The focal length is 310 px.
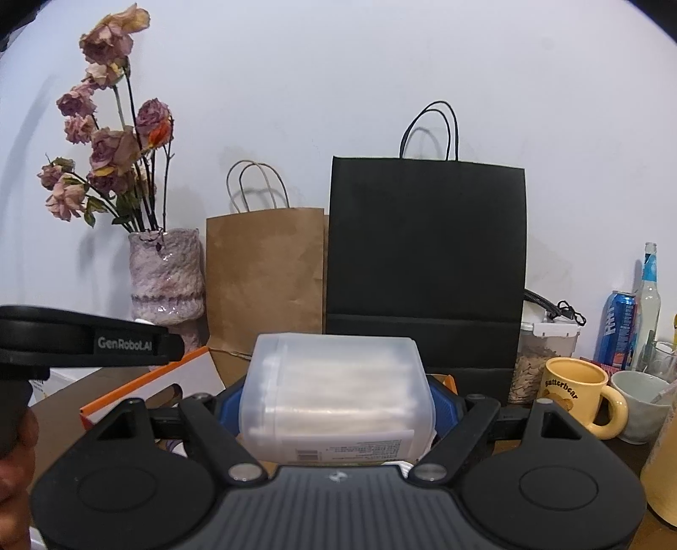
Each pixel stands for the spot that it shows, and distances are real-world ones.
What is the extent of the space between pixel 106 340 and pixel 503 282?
1.290ft

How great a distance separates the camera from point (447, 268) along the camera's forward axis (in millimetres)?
367

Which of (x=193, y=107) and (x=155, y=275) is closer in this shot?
(x=155, y=275)

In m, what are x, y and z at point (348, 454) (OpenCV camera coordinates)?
(0.003, 0.056, 0.110)

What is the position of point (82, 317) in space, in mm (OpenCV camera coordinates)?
(-90, 4, 83)

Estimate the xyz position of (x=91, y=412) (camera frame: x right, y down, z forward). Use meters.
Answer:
(-0.240, 0.103, 0.220)

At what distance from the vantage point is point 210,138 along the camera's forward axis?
0.489 meters

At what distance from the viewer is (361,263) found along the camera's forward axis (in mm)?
384

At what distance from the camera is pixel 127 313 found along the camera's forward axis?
0.592 meters

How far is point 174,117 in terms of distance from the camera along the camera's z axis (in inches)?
19.31

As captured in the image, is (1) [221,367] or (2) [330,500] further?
(1) [221,367]

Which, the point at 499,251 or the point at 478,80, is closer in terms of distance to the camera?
the point at 499,251

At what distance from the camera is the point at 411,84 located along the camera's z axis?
16.58 inches

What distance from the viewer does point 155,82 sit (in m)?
0.478

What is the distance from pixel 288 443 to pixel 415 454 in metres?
0.050

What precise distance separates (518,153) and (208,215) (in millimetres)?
552

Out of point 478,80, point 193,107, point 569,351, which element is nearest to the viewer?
point 569,351

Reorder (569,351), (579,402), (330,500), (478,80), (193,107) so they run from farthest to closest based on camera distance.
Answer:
(193,107), (478,80), (569,351), (579,402), (330,500)

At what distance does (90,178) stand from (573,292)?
79.9cm

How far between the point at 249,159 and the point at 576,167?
586mm

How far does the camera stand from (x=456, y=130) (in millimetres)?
426

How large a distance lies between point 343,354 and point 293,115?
48.0 centimetres

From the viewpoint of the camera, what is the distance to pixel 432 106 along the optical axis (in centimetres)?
42.4
